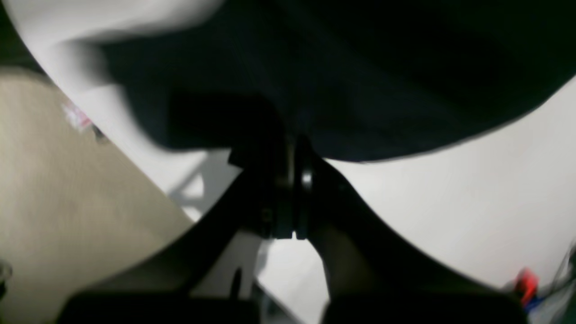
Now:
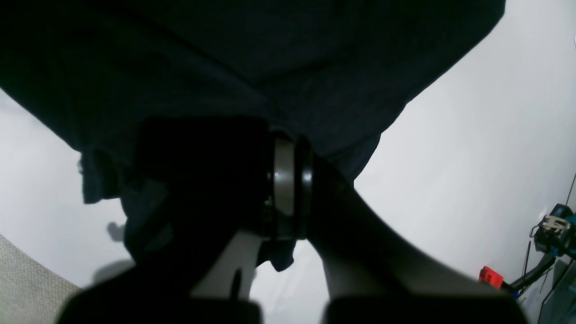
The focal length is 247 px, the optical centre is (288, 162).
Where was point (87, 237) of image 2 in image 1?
[182, 158]
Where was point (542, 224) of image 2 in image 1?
out of view
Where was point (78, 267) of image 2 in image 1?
[170, 182]
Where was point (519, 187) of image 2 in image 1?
out of view
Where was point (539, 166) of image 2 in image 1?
out of view
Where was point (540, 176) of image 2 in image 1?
out of view
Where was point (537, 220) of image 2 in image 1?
out of view
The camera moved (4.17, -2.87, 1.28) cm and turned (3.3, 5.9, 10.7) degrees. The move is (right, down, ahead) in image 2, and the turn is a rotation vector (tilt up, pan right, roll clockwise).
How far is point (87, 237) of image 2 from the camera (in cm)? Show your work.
Match in image 1: (182, 158)
Lens distortion: small
Without the rotation = (182, 158) rotated by (-3.3, -5.9, -10.7) degrees = (153, 196)
Disparity in x = 153 - 87 = 66 px
Pixels from centre = 153 - 288 = -135 px
Depth = (focal length * move right - pixels from centre * move ahead) / disparity = (247 * 4.17 - (-135) * 1.28) / 66 = (1029.99 - (-172.8)) / 66 = 1202.79 / 66 = 18.2 cm
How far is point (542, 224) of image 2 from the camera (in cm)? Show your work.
Match in image 1: out of view, so can't triangulate
Depth ~ 45.7 cm
